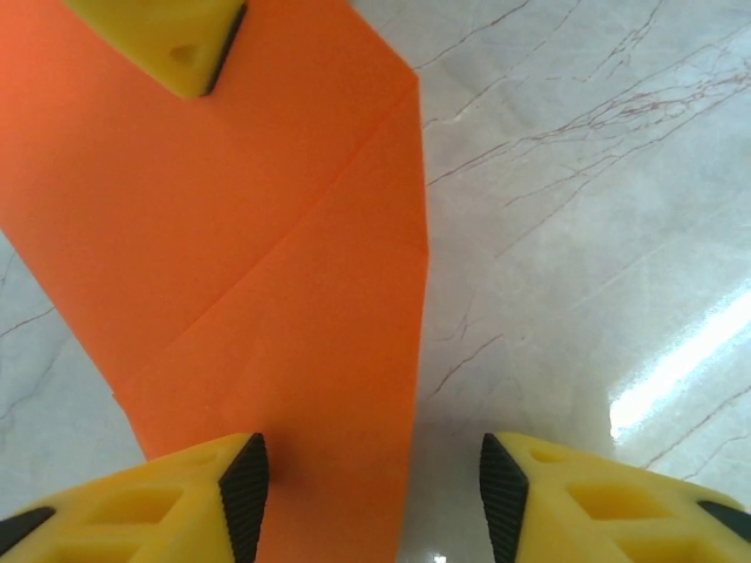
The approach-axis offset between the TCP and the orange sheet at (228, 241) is 0.03 m.
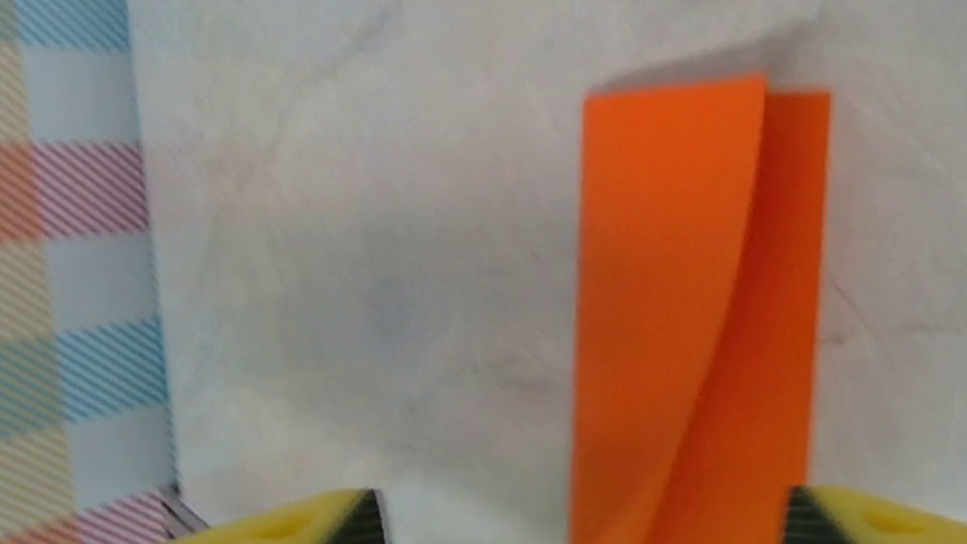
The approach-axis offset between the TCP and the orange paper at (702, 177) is 0.15 m.
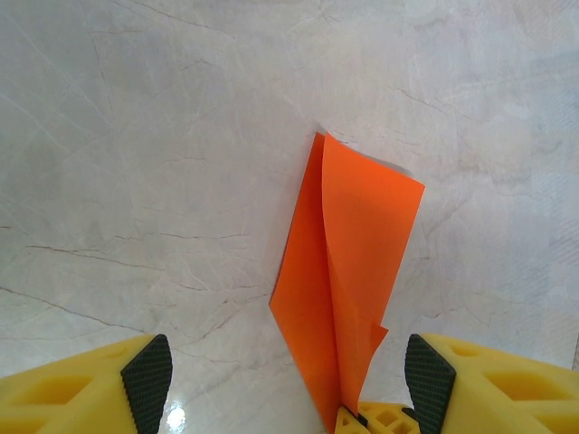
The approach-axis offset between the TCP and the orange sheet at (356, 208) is 0.13 m.
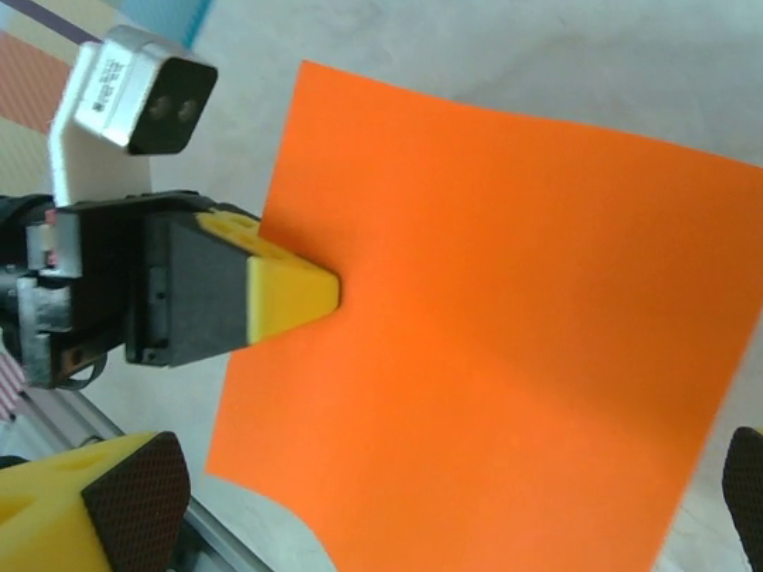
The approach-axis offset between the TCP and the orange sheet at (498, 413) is 0.09 m.
